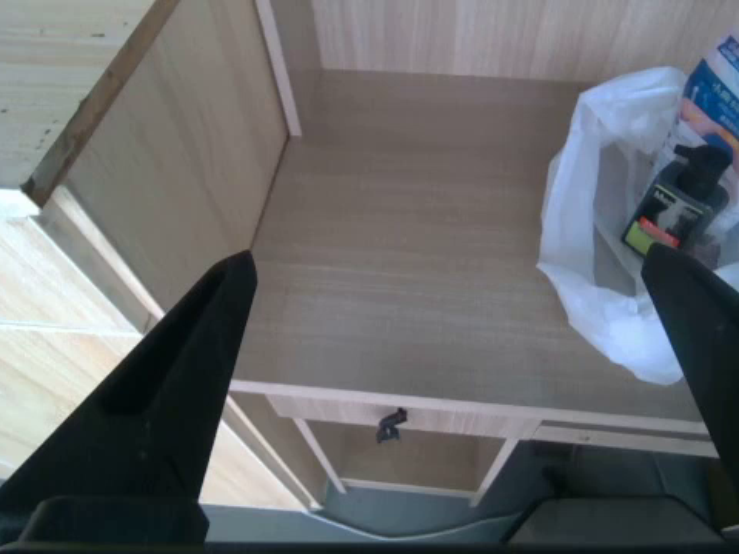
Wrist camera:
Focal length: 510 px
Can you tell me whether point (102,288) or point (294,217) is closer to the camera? Point (102,288)
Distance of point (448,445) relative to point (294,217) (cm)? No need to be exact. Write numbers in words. Sixty-two centimetres
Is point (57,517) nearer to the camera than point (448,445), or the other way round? Point (57,517)
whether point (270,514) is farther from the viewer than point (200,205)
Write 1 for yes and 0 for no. 1
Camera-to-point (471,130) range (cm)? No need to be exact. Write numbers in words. Sixty-three centimetres
